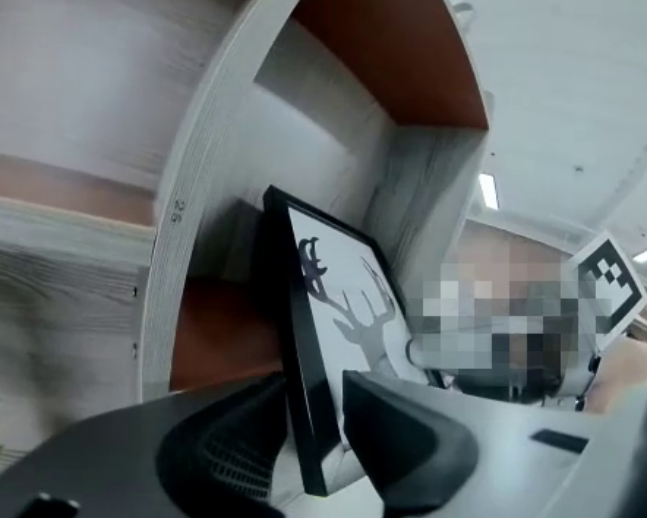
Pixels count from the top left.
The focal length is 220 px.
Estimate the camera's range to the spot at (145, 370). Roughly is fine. 6 cm.
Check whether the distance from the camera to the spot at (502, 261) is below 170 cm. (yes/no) No.
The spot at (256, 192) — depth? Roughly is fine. 20 cm.
